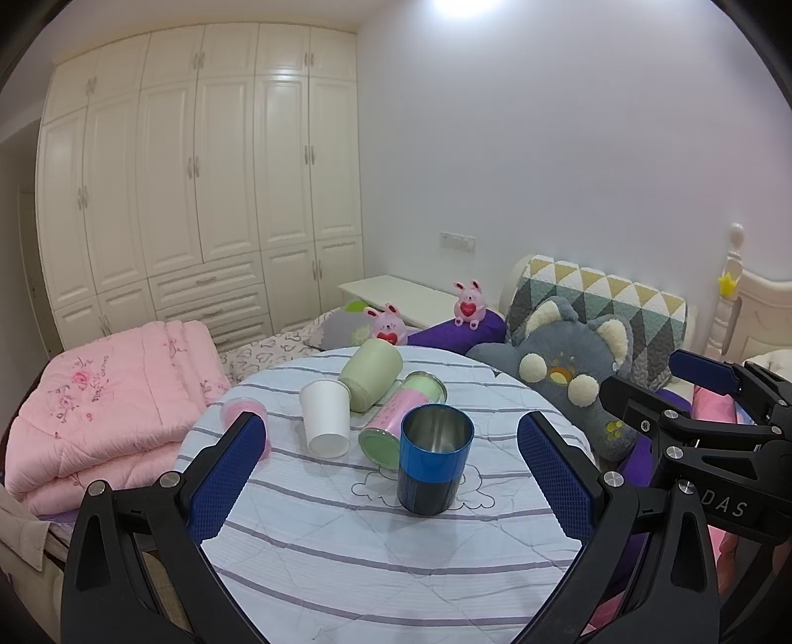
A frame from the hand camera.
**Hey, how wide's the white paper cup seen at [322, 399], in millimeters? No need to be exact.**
58 millimeters

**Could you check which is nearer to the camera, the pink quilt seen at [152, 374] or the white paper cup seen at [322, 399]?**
The white paper cup

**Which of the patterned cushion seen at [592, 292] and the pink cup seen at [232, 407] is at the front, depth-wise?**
The pink cup

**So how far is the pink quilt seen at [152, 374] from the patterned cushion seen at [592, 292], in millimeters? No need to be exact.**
1528 millimeters

